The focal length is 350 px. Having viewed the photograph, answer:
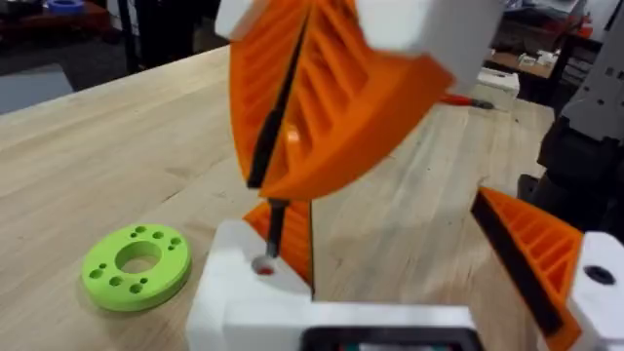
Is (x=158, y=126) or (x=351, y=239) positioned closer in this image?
(x=351, y=239)

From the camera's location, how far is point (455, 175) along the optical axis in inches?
20.90

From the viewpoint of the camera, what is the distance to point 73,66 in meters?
2.516

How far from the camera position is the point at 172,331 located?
285 millimetres

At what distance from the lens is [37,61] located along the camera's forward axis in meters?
2.494

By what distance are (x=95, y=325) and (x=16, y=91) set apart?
5.030 feet

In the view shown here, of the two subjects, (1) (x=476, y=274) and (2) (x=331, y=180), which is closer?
(2) (x=331, y=180)

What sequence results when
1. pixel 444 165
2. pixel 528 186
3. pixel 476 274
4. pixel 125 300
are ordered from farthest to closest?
pixel 444 165
pixel 528 186
pixel 476 274
pixel 125 300

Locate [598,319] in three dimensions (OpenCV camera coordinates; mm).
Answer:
(67, 32, 82)

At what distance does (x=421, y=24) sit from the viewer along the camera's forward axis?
84 mm

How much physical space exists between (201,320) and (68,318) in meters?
0.250

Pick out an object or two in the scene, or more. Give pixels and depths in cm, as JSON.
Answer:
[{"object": "lime-green round dish", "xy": [135, 265], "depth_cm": 33.0}]

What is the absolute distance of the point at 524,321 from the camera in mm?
335

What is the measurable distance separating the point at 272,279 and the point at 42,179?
1.373 ft

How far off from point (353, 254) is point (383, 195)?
12.1 centimetres

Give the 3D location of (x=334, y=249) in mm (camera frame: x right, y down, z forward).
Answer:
(28, 75, 380)

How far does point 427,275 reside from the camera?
1.205 feet

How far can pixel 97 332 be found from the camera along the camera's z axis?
277 mm
